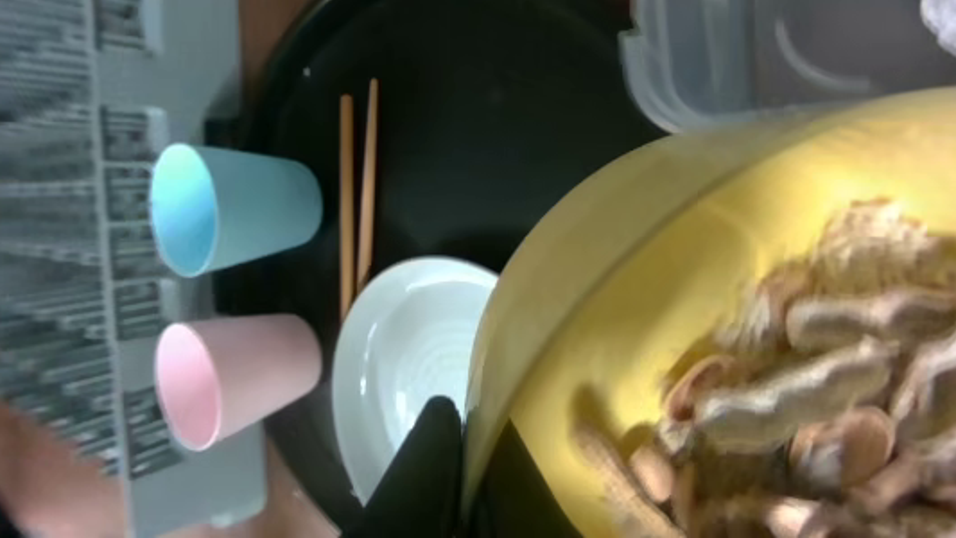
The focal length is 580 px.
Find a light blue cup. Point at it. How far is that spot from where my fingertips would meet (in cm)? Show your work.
Where the fingertips would meet: pixel (462, 427), depth ≈ 9.5 cm
Light blue cup: pixel (235, 199), depth ≈ 32.5 cm
Forward = object depth - fingertip depth = 32.5 - 9.5 = 23.0 cm
Right of the fingertips ≈ -12.7 cm
Down from the fingertips ≈ -4.3 cm
Total distance = √(forward² + right² + down²) = √(23.0² + (-12.7)² + (-4.3)²) = 26.6 cm
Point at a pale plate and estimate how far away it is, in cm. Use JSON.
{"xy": [409, 325], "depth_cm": 34.5}
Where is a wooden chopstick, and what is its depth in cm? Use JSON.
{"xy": [373, 86], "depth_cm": 35.1}
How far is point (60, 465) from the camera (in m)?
0.74
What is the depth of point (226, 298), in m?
0.43
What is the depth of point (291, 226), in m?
0.36
